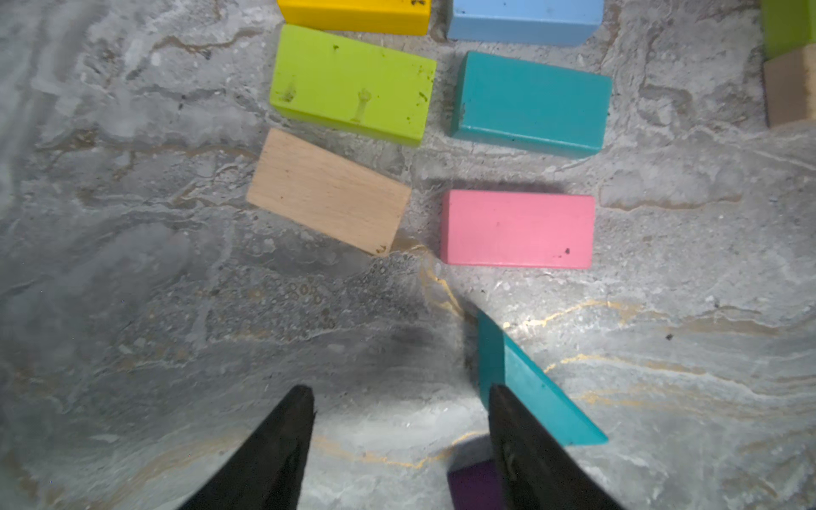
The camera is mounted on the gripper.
How far apart sideways are the gripper tips and the plain wood block near (315,188), and in what direction? A rough figure will do. Say it as you would aloud.
Left: three centimetres
How far must the end effector move forward until its tips are level with the teal block near (525,105)? A rough figure will do. Say it as you would aloud.
Six centimetres
Is the green block near (352,86) on the left or right of the gripper as seen in the photo?
Left
After a 8 centimetres push forward along its pointing axis, is the end effector still shy of the green block near (352,86)?
No
In the direction the gripper is pointing, how far off is the plain wood block near (315,188)? A rough figure will do. Say it as you would aloud.
Five centimetres
